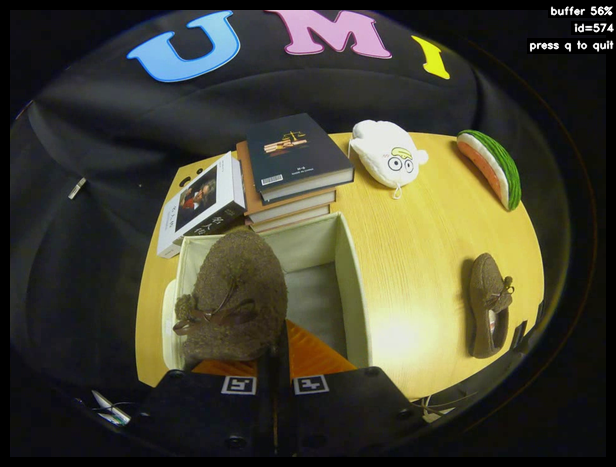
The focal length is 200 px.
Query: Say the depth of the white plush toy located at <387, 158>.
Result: 36.9 centimeters
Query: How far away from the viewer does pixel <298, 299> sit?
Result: 33.1 centimeters
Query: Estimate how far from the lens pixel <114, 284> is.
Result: 49.4 centimeters
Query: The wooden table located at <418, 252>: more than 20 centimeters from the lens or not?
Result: yep
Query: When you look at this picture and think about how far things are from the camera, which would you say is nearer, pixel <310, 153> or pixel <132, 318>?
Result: pixel <310, 153>
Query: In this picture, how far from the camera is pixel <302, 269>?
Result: 34.9 centimeters
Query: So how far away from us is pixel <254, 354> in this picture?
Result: 9.0 centimeters
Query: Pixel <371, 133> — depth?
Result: 38.7 centimeters
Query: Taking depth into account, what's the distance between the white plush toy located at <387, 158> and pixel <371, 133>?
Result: 8.1 centimeters
